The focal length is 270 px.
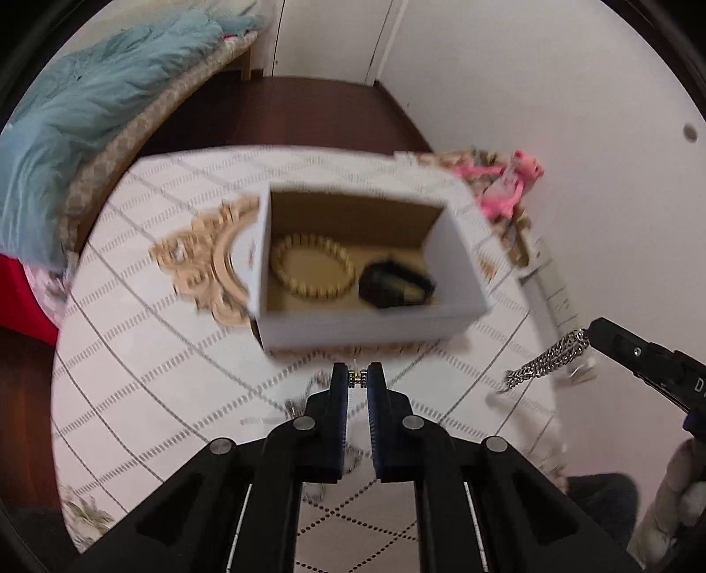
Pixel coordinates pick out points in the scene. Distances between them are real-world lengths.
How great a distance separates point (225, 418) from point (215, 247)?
165 mm

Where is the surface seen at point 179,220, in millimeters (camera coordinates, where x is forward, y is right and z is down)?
(249, -197, -89)

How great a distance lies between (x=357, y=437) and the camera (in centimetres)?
19.6

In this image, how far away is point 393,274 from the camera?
0.270m

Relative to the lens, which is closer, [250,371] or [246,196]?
[250,371]

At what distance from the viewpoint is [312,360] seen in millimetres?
218

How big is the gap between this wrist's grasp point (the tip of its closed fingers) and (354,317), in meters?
0.045

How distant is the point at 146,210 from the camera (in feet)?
0.800

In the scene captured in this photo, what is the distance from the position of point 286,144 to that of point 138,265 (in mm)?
1107

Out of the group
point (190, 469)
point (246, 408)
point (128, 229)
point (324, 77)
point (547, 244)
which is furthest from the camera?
point (324, 77)

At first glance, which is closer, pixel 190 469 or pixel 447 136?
pixel 190 469

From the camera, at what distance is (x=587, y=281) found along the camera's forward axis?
520 mm

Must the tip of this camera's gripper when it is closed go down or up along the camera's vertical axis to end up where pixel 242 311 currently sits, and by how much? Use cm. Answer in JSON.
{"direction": "up", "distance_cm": 2.4}

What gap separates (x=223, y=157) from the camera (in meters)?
0.313

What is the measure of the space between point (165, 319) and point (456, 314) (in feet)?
0.806

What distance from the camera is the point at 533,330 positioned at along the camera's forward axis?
0.295m

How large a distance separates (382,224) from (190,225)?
0.208 meters

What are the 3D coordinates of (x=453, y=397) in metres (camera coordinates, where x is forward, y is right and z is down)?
(0.230, 0.092, 0.092)

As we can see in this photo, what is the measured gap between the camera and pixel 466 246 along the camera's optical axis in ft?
0.743

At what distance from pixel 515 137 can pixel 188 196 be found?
96.3cm

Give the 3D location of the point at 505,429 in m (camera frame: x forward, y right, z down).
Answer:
(0.224, 0.154, 0.134)

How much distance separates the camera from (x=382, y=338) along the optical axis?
219mm

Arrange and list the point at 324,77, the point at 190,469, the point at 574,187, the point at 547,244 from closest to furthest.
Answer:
the point at 190,469 → the point at 574,187 → the point at 547,244 → the point at 324,77

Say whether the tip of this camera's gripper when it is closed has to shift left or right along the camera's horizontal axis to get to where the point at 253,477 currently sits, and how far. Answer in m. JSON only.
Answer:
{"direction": "left", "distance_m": 0.030}

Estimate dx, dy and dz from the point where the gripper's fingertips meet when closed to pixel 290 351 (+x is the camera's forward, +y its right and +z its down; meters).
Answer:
(0.086, -0.053, 0.008)

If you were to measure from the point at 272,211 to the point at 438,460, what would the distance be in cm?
23.0

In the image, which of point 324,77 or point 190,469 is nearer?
point 190,469
